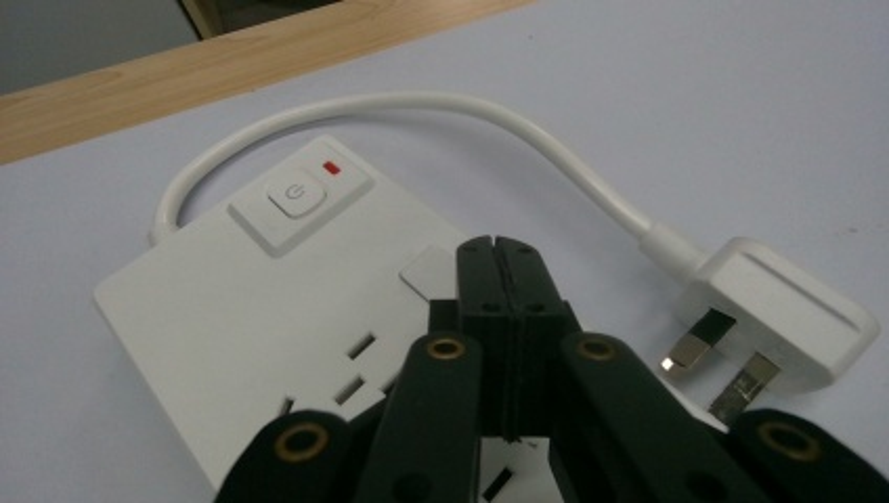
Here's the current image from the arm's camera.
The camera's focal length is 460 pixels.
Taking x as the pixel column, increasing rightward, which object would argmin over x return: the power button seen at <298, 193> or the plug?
the power button

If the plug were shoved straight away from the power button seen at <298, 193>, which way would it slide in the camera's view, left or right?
right

